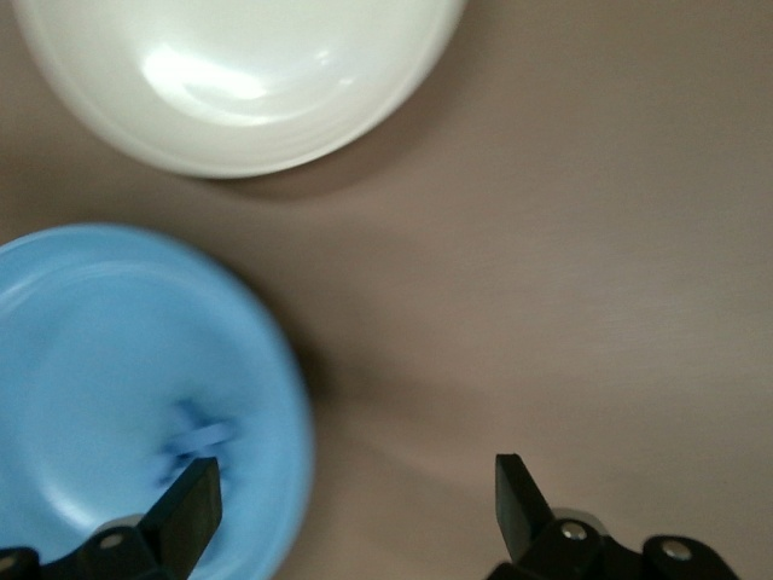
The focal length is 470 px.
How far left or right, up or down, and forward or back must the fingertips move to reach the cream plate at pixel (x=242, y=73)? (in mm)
Move 63 mm left, 161 mm up and 92 mm forward.
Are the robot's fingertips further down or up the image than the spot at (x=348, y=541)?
The robot's fingertips are further up in the image.
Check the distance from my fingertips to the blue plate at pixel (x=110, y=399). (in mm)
160 mm, roughly.
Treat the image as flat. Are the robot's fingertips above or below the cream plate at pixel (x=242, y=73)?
In the image, the robot's fingertips are below the cream plate at pixel (x=242, y=73).
